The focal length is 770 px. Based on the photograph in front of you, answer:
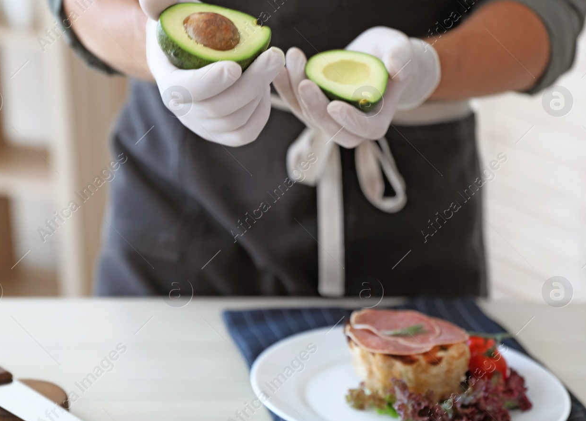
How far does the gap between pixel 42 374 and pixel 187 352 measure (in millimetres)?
161

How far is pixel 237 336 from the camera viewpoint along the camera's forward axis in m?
0.91

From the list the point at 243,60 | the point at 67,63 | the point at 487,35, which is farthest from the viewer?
the point at 67,63

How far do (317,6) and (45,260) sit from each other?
70.9 inches

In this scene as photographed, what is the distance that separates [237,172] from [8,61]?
5.04 ft

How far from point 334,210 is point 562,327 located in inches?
13.0

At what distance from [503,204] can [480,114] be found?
26 cm

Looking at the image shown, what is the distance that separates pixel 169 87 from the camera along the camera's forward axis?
67 cm

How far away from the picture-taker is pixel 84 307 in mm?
997

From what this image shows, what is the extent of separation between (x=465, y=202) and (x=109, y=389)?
0.61 meters

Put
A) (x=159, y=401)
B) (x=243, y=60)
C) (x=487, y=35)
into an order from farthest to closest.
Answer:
(x=487, y=35), (x=159, y=401), (x=243, y=60)

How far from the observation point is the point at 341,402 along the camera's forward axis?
2.51 feet

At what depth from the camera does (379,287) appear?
1.14 metres

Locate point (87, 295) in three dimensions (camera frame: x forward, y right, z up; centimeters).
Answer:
(212, -57, -23)

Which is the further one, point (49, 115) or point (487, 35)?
point (49, 115)

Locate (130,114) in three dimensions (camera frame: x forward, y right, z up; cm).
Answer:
(120, -26, 15)

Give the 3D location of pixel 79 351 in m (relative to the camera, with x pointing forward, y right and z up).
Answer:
(0.88, -0.25, -0.16)

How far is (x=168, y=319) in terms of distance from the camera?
972 millimetres

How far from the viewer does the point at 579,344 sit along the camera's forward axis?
3.09 feet

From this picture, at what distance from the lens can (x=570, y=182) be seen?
6.56ft

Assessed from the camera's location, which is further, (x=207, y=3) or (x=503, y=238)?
(x=503, y=238)

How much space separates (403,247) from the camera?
113cm

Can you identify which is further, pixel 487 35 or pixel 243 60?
pixel 487 35
